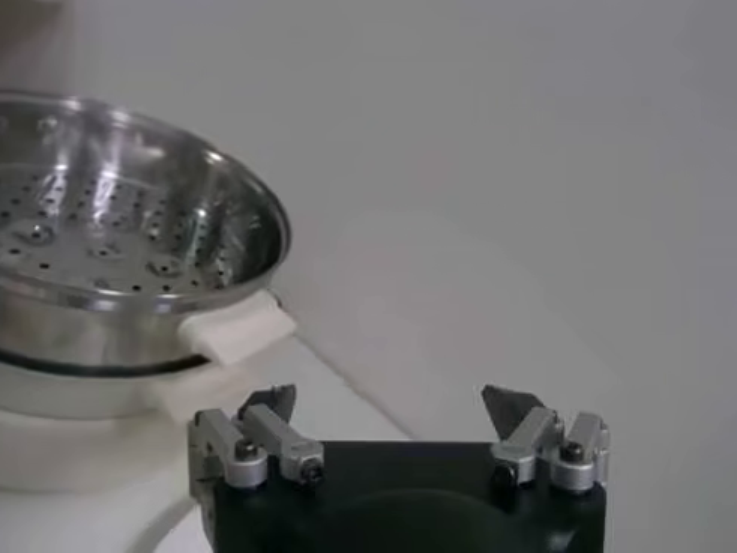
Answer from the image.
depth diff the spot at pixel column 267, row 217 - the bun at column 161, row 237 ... Not visible
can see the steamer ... Yes
